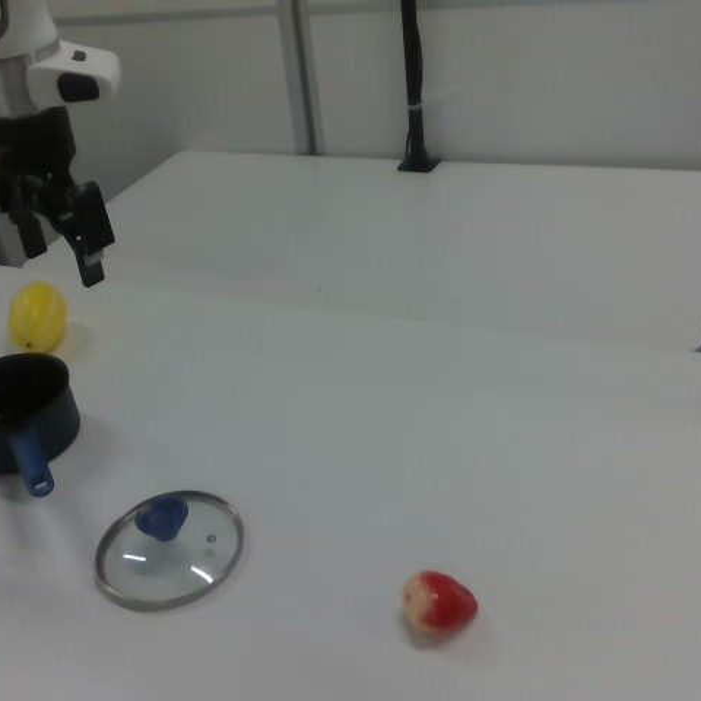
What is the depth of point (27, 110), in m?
0.725
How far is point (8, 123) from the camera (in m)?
0.748
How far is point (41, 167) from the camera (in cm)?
76.2
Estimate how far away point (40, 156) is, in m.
0.757
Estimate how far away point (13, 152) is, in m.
0.750
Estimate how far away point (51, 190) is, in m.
0.780
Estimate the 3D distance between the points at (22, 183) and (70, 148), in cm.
6.3
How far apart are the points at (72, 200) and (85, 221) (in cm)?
2.1
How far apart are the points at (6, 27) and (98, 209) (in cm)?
16.5
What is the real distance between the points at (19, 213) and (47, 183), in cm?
7.5
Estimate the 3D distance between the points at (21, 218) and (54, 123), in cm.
13.1
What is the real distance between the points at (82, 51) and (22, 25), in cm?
6.4
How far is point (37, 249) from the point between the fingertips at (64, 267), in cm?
4.4
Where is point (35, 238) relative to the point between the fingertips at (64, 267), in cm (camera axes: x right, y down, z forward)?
-3.3, -3.0, 1.5
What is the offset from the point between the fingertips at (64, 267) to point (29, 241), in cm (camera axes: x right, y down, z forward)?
-3.7, -2.7, 1.1
